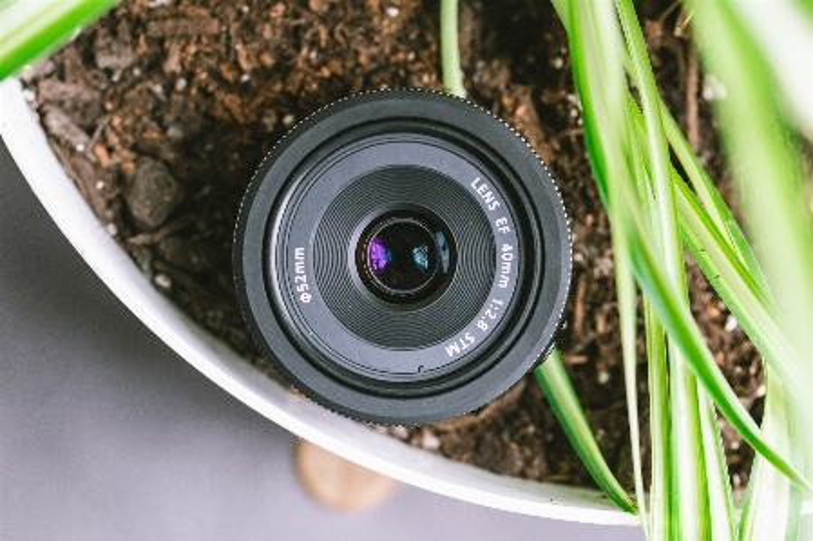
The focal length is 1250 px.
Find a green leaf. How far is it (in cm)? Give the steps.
Location: (578, 427)
Opposite edges: (544, 362), (632, 512)
Span in pixels = sqrt((632 - 544)^2 + (512 - 362)^2) = 174 px
Physical span: about 3.8 cm
Depth = focal length * physical span / span in pixels = 1250 * 3.8 / 174 = 27.3 cm
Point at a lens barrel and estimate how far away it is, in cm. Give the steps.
Location: (401, 257)
Opposite edges: (238, 221), (564, 294)
Span in pixels = sqrt((564 - 238)^2 + (294 - 221)^2) = 334 px
Physical span: about 6.8 cm
Depth = focal length * physical span / span in pixels = 1250 * 6.8 / 334 = 25.4 cm
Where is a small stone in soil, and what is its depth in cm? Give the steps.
Location: (153, 194)
Opposite edges: (149, 228), (154, 160)
Span in pixels = sqrt((154 - 149)^2 + (228 - 160)^2) = 68 px
Physical span: about 1.5 cm
Depth = focal length * physical span / span in pixels = 1250 * 1.5 / 68 = 27.6 cm
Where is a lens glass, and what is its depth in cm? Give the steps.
Location: (402, 257)
Opposite edges: (357, 257), (448, 259)
Span in pixels = sqrt((448 - 357)^2 + (259 - 257)^2) = 91 px
Physical span: about 1.9 cm
Depth = focal length * physical span / span in pixels = 1250 * 1.9 / 91 = 26.1 cm
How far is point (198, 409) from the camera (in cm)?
30.8
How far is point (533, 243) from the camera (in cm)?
25.4
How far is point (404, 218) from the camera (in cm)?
26.4
